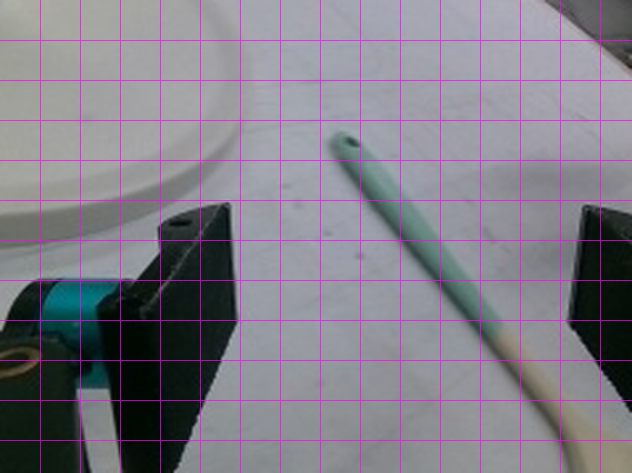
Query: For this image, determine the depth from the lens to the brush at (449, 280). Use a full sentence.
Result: The distance between the lens and the brush at (449, 280) is 217 millimeters.
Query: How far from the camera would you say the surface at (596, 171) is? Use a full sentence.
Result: The camera sees the surface at (596, 171) at a depth of 346 millimeters.
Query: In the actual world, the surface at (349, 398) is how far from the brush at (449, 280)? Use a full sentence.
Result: The surface at (349, 398) and the brush at (449, 280) sit about 71 millimeters from each other.
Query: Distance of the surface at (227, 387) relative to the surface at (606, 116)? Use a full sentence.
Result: The surface at (606, 116) and the surface at (227, 387) are 385 millimeters apart.
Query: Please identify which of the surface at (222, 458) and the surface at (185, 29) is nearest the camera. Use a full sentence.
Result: Comparing the surface at (222, 458) and the surface at (185, 29), the smaller distance from the camera belongs to the surface at (222, 458).
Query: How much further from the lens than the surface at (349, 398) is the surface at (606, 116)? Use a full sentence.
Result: The depth gap between the surface at (349, 398) and the farther surface at (606, 116) is 252 millimeters.
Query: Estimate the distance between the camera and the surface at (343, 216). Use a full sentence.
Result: In camera coordinates, the surface at (343, 216) has a depth of 222 millimeters.
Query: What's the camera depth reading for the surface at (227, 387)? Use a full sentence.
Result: Relative to the camera, the surface at (227, 387) sits at a depth of 157 millimeters.
